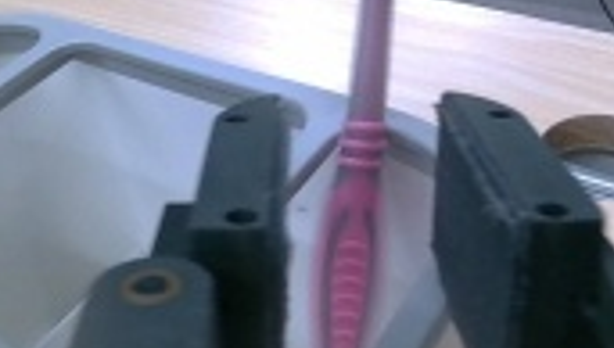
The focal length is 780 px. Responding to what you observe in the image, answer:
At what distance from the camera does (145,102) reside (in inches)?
7.29

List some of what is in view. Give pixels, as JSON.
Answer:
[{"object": "pink toothbrush", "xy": [360, 66]}]

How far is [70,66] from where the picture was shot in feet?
0.612

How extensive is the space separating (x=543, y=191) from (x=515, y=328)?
0.014m

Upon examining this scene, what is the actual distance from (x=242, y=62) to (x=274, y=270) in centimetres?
31.1

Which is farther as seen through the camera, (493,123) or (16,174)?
(16,174)

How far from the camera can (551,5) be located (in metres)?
1.609

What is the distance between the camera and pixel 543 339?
0.077 metres

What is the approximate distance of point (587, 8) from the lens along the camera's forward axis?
1581 mm

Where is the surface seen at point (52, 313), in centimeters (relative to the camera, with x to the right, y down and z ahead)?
(-8.0, 4.3, 24.7)

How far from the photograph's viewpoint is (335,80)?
35.7 cm

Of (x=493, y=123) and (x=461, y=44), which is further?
(x=461, y=44)

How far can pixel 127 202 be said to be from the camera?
22.2 cm

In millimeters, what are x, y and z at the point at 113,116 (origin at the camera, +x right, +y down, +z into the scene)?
(-49, -15, 198)

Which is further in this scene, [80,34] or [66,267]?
[66,267]

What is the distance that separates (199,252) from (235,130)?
2.3cm

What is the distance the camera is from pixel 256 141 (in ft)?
0.299

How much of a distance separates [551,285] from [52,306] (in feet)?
0.660
